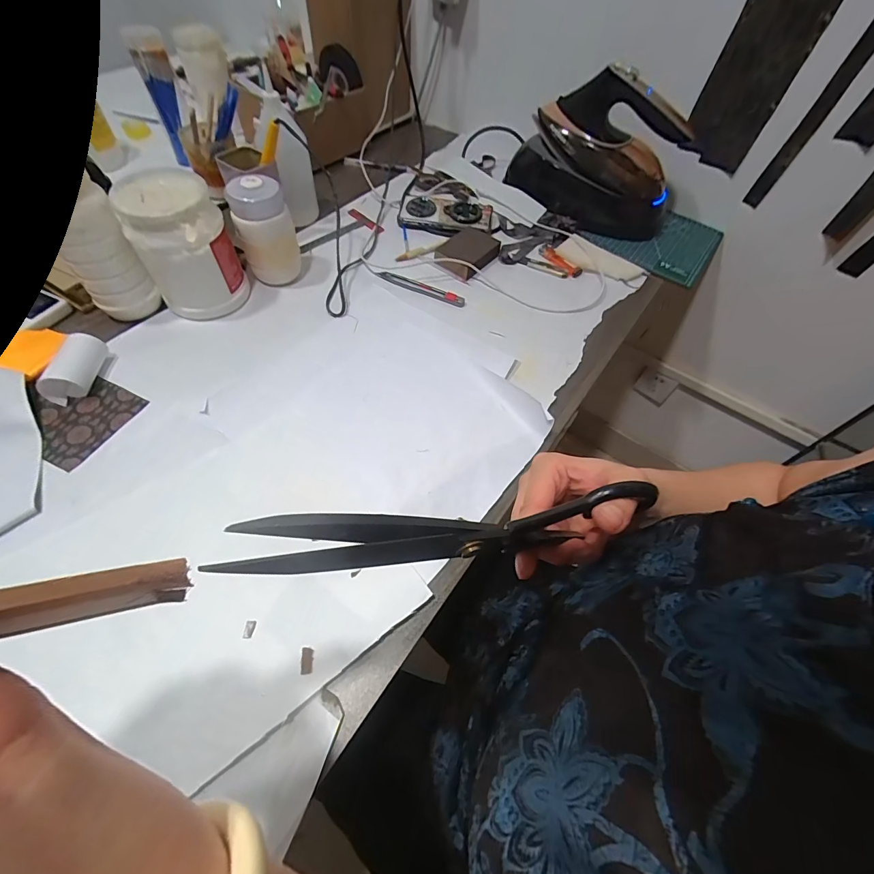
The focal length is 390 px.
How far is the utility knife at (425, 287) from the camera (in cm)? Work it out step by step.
Edge pixels: (375, 272), (465, 303)
Physical size across the view ≈ 15.0 cm
Size in pixels = √((465 − 375)² + (303 − 272)²) = 95 px
Depth = focal length × physical size ÷ size in pixels = 390 × 15.0 ÷ 95 = 61.6 cm
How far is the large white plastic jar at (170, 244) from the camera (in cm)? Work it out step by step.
Edge pixels: (142, 171), (226, 315)
Physical size across the view ≈ 22.5 cm
Size in pixels = √((226 − 142)² + (315 − 171)²) = 167 px
Depth = focal length × physical size ÷ size in pixels = 390 × 22.5 ÷ 167 = 52.5 cm
